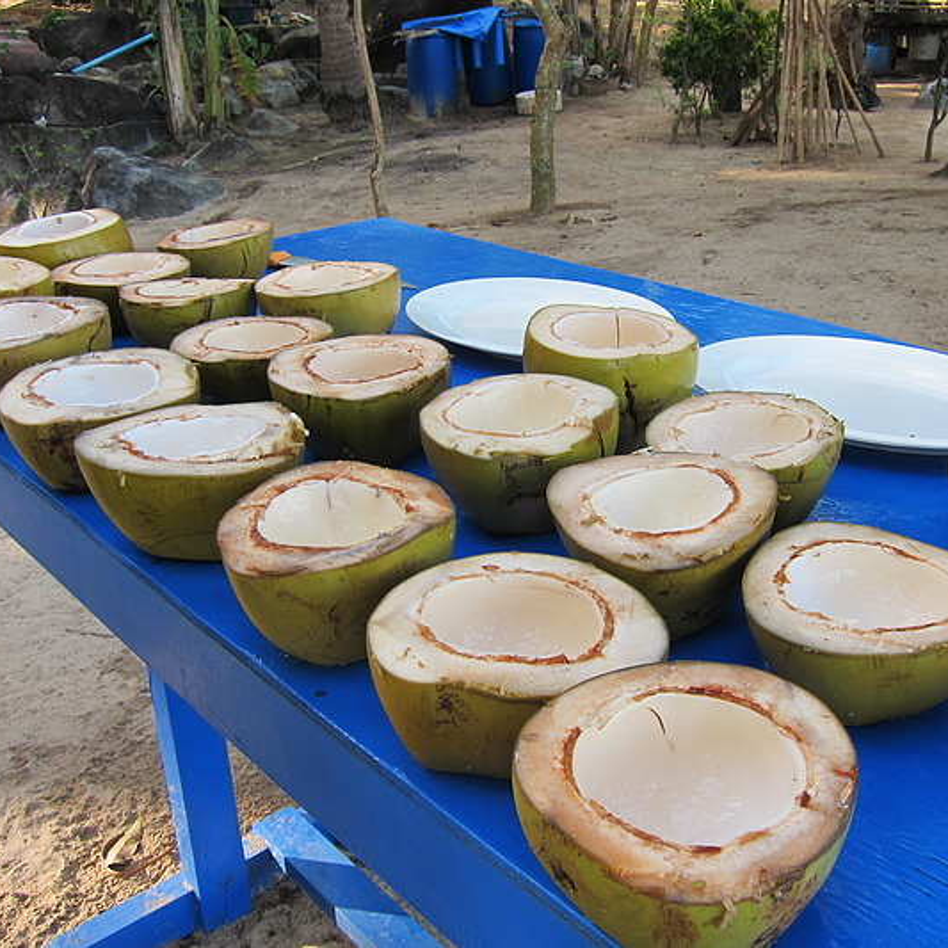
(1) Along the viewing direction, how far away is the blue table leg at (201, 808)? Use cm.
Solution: About 245 cm.
